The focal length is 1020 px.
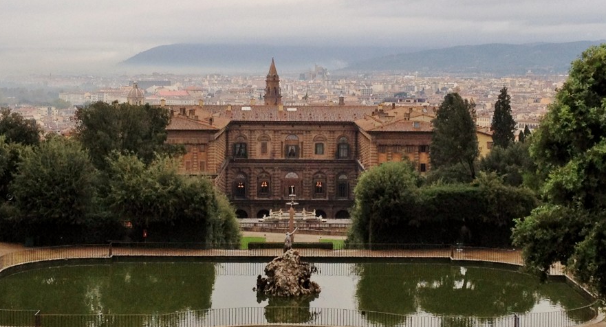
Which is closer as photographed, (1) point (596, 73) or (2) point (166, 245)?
(1) point (596, 73)

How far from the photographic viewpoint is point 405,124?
79.1 m

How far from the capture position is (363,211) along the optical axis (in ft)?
145

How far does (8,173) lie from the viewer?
46032 mm

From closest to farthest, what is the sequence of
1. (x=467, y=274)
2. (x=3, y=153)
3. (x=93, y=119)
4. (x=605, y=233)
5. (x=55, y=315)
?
(x=605, y=233), (x=55, y=315), (x=467, y=274), (x=3, y=153), (x=93, y=119)

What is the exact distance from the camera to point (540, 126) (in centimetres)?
2740

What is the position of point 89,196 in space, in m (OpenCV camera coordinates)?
(-9.15, 1.43, 43.67)

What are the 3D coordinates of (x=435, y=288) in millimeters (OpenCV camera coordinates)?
(4613, 4362, 35770)

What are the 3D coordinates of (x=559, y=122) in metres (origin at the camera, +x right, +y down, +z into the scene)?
(6.53, -1.04, 26.12)

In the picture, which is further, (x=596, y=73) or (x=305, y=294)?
(x=305, y=294)

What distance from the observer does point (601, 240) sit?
24.7m

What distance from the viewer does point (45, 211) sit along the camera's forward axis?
4230 centimetres

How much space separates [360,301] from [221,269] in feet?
24.5

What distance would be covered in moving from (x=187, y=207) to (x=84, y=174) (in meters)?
4.64

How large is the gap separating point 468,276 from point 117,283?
1278 centimetres

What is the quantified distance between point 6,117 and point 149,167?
1026 centimetres

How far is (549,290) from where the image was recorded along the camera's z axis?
1367 inches

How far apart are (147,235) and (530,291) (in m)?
16.7

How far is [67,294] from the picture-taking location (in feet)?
112

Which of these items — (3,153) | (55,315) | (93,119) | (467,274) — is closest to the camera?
(55,315)

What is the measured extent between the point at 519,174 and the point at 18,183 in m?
28.3

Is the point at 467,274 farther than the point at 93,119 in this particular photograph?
No

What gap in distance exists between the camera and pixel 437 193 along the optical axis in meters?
43.5
